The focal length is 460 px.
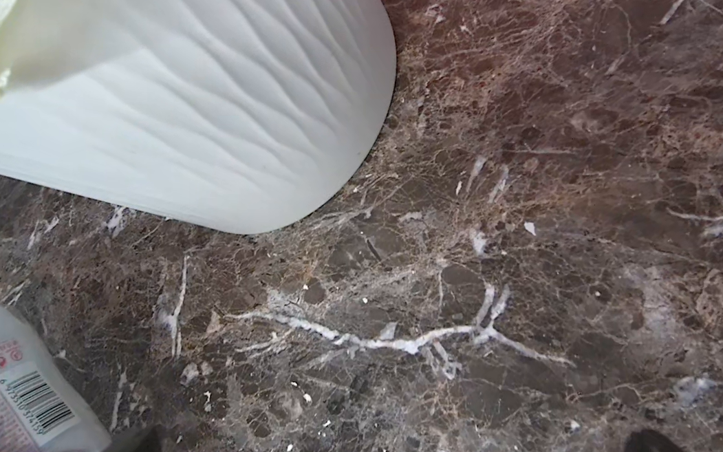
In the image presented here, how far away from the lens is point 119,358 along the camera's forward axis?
0.382 metres

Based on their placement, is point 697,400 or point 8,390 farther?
point 8,390

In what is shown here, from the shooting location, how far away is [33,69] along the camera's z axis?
6.10 inches

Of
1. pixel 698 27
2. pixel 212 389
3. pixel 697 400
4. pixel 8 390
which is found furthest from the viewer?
pixel 212 389

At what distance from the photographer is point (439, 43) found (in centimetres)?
31.7

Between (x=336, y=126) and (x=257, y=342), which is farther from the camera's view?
(x=257, y=342)

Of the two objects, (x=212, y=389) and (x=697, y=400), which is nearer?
(x=697, y=400)

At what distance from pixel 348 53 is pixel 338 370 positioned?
17.9cm

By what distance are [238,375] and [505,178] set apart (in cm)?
21.5

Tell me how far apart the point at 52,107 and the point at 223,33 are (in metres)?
0.068

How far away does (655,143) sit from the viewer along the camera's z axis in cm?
24.2

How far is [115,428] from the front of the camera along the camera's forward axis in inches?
14.46

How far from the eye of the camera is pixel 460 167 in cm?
29.0

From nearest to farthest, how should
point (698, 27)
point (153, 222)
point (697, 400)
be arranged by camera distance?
point (697, 400) < point (698, 27) < point (153, 222)

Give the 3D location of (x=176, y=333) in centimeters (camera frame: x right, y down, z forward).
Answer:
(-13.7, 7.3, 36.2)

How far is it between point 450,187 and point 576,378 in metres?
0.121

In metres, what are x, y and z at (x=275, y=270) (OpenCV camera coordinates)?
(-0.060, 0.028, 0.335)

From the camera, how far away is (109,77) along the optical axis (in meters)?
0.173

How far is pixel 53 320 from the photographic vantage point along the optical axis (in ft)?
1.404

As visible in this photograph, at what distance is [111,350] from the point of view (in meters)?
0.387

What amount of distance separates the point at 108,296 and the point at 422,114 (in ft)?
0.974

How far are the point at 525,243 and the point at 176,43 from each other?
0.200 meters

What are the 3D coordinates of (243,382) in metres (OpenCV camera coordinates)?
(-0.078, 0.097, 0.325)
